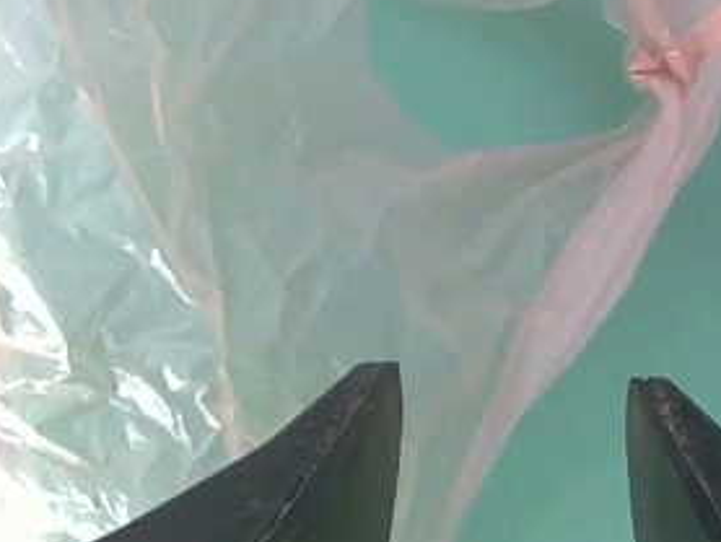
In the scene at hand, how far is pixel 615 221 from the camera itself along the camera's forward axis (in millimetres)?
210

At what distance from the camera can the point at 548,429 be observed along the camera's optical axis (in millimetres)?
227

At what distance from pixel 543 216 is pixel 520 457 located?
2.14 inches

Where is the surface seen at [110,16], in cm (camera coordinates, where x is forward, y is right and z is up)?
(17.4, -4.0, 4.2)

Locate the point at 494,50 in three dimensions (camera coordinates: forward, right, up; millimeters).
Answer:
(224, 30, 49)

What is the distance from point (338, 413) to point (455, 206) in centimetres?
8.4

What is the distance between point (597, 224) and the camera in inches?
8.24

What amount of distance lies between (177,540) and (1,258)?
9.9 centimetres

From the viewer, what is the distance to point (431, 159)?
0.663 ft

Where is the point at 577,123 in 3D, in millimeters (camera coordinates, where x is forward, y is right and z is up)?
(227, 49, 34)

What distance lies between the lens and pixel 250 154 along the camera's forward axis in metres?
0.183

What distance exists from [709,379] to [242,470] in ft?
0.624

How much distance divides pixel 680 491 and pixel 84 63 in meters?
0.121

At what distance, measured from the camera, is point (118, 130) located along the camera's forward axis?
0.569 ft

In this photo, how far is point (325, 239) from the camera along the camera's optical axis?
0.187 metres

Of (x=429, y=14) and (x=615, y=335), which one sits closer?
(x=429, y=14)

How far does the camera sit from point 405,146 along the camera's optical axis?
7.83 inches

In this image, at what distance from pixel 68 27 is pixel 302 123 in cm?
4.1

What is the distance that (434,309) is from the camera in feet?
0.637
